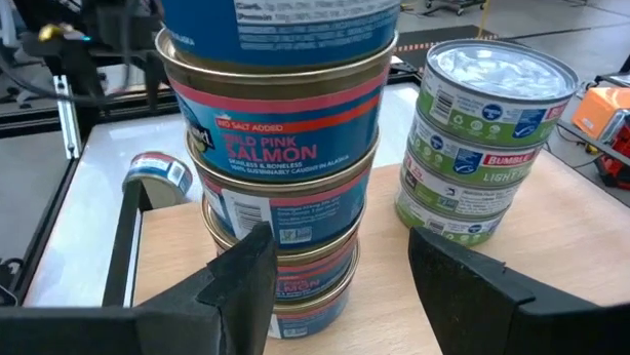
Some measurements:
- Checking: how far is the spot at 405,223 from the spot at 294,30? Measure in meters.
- 0.211 meters.
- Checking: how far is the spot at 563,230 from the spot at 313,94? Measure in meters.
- 0.270 meters.
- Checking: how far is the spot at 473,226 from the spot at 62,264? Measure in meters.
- 0.478 meters.
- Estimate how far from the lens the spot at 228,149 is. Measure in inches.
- 4.3 inches.
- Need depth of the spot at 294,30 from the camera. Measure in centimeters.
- 8.4 centimeters.
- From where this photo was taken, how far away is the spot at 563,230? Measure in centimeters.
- 26.4 centimeters.
